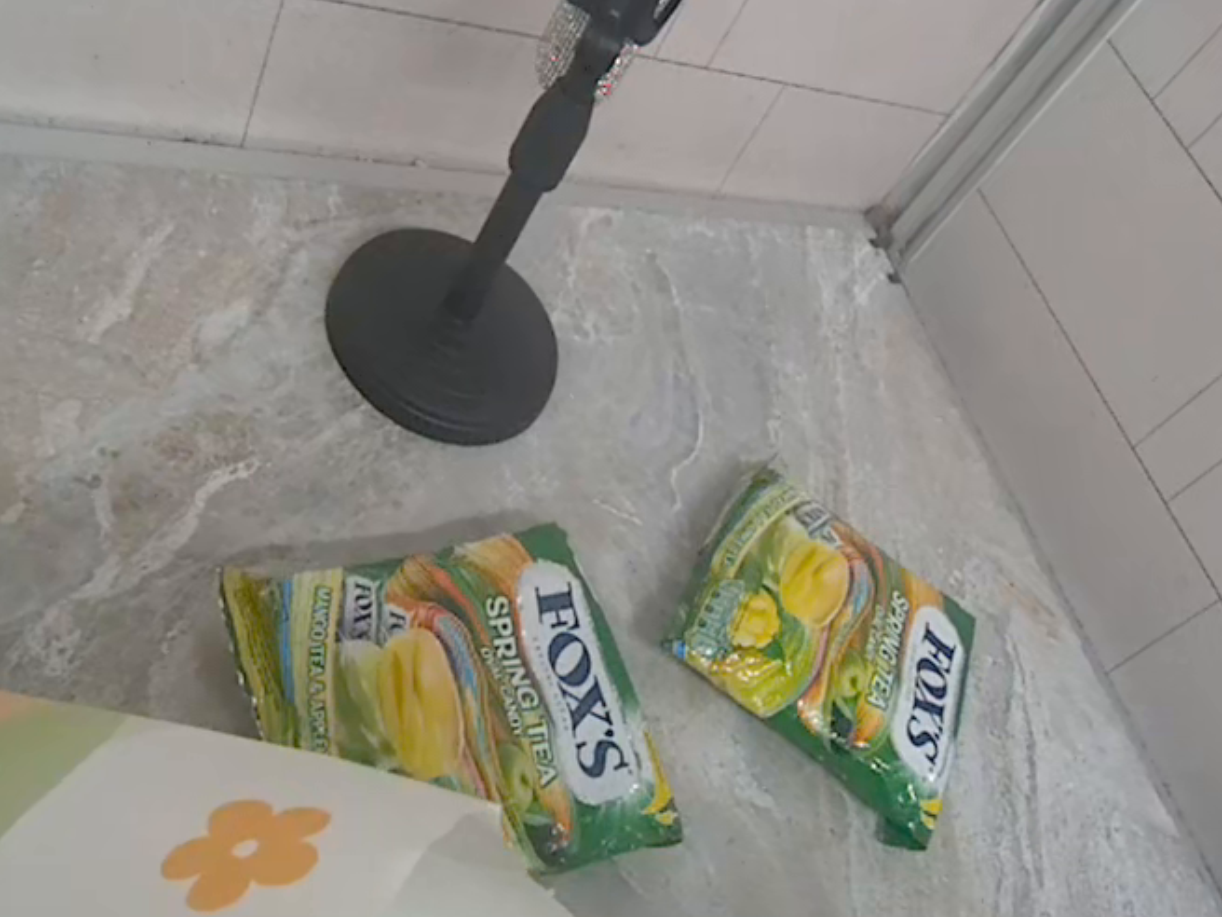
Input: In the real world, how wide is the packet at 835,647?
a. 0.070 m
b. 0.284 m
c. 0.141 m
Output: c.
